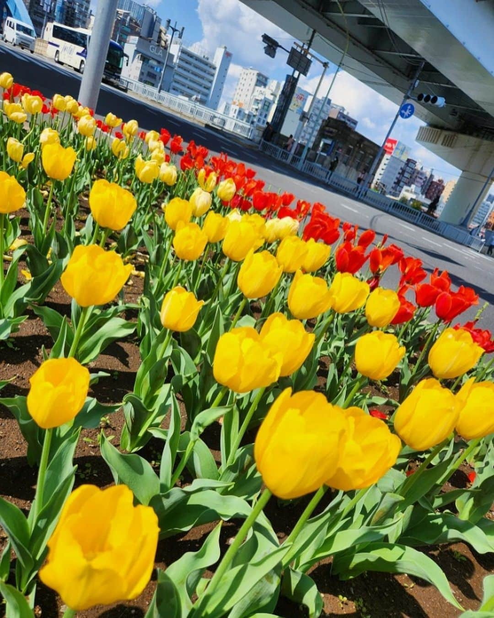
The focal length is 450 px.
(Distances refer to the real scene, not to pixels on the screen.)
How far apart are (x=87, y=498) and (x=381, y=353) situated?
1.00 meters

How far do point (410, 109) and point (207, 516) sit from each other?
23.1 metres

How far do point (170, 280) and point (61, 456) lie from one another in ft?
4.81

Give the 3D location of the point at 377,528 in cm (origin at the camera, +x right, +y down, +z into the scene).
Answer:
(36, 61, 125)

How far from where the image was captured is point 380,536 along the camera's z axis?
126cm

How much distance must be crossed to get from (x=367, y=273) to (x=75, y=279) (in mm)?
3926

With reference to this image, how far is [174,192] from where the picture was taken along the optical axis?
4527 mm

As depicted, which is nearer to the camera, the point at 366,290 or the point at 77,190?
the point at 366,290

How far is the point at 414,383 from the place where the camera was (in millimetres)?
3094

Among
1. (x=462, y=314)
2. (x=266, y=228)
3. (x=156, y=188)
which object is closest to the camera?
(x=266, y=228)

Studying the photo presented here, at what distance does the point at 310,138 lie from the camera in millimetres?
28031

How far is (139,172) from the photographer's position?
2.88 meters

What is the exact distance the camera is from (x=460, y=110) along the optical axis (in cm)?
2891

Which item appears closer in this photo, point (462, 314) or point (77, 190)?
point (77, 190)

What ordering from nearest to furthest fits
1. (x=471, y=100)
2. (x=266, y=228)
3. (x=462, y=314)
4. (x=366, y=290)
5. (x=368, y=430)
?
(x=368, y=430)
(x=366, y=290)
(x=266, y=228)
(x=462, y=314)
(x=471, y=100)

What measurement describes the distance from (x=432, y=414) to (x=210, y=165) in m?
4.64

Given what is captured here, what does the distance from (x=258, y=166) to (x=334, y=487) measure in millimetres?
15250

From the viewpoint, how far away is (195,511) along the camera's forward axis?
122 cm

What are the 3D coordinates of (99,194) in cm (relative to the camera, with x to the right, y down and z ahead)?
(-56, -43, 170)

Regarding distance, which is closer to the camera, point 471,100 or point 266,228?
point 266,228

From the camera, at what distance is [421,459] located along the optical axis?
2406 mm

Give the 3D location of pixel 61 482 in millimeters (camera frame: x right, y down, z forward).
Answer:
(-399, 374, 970)

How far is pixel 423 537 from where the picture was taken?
60.4 inches
